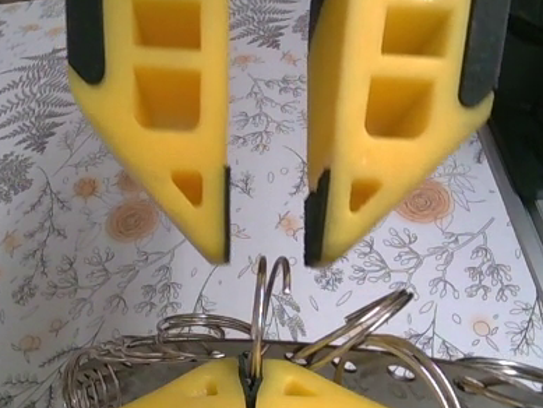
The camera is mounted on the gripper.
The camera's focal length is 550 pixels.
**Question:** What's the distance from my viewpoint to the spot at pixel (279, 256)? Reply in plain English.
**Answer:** Depth: 35.7 centimeters.

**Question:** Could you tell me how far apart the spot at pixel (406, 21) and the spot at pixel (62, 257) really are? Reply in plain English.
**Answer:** Straight line: 33.8 centimeters.

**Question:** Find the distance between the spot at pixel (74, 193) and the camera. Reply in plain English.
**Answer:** I'd estimate 41.2 centimeters.

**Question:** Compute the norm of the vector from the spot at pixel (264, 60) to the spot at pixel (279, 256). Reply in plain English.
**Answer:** Roughly 21.4 centimeters in a straight line.

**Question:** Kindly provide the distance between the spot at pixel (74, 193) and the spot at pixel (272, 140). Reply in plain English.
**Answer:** Close to 15.9 centimeters.

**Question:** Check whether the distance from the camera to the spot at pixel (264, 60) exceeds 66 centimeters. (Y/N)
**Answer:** N

